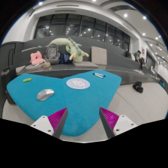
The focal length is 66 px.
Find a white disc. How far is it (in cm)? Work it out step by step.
Location: (76, 83)
Endpoints: (66, 84), (89, 84)
Apparent size = 89 - 66 = 23 px
True size ~ 19.6 cm
Depth = focal length * true size / apparent size = 66 * 19.6 / 23 = 56.2 cm
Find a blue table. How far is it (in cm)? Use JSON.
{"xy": [90, 101], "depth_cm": 37.1}
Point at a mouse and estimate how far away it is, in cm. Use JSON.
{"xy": [45, 94], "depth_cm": 33.5}
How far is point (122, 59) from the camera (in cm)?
196.8
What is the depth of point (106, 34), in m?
2.629
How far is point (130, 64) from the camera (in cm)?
224.6
